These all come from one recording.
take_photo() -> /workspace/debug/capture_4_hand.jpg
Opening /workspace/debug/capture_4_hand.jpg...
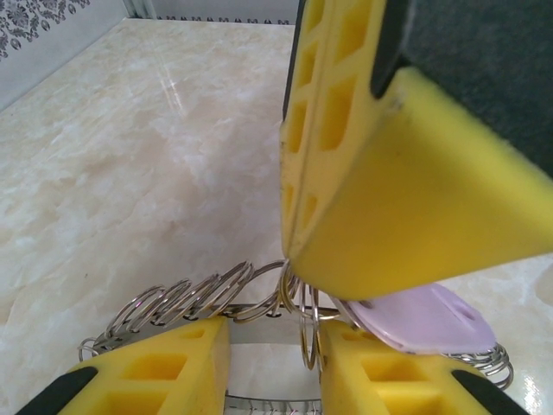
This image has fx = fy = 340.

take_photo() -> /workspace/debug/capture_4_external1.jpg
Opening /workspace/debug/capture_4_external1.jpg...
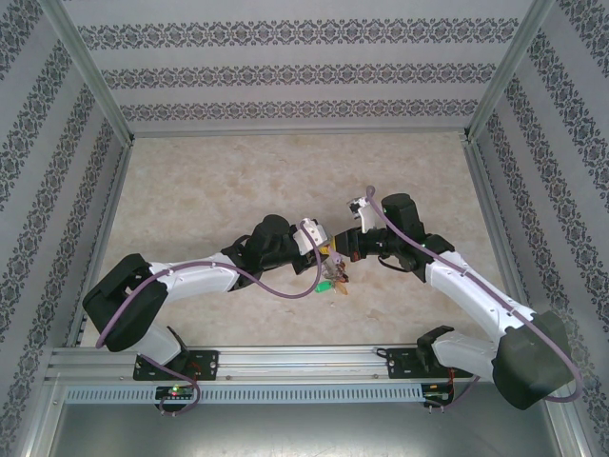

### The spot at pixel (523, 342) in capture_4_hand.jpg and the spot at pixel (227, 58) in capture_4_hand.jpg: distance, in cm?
around 44.8 centimetres

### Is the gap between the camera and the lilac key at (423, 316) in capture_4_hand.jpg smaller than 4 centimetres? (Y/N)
N

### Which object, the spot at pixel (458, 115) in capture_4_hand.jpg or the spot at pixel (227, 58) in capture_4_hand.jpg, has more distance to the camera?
the spot at pixel (227, 58) in capture_4_hand.jpg

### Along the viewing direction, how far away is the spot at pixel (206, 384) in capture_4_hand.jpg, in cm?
around 6.7 centimetres

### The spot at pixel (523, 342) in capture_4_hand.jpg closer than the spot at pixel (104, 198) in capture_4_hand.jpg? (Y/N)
Y

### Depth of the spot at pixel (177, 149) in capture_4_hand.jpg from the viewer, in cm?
around 36.0 centimetres

